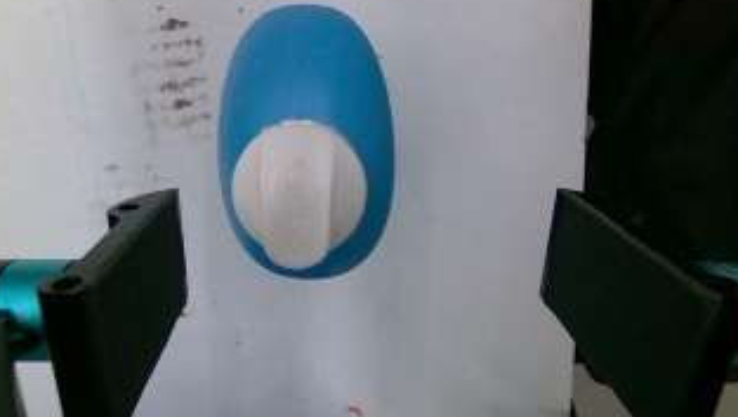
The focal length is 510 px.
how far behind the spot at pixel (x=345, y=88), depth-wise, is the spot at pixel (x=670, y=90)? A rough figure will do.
about 20 centimetres
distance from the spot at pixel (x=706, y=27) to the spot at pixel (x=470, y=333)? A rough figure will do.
about 23 centimetres
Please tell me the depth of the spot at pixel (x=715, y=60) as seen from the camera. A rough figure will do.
about 32 centimetres
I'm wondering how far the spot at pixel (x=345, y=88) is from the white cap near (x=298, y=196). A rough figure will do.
about 4 centimetres
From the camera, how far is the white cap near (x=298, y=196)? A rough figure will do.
about 11 centimetres
